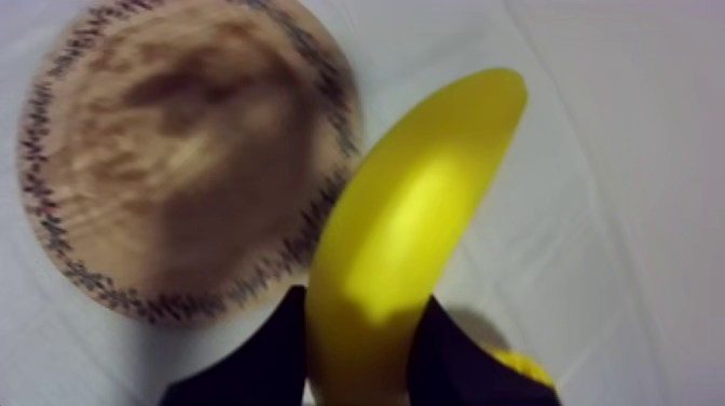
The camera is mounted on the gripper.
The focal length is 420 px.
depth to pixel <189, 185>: 31.6cm
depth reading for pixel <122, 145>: 29.6cm
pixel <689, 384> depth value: 52.7cm
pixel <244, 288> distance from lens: 32.5cm
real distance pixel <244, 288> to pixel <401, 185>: 27.0cm
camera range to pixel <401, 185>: 9.0cm
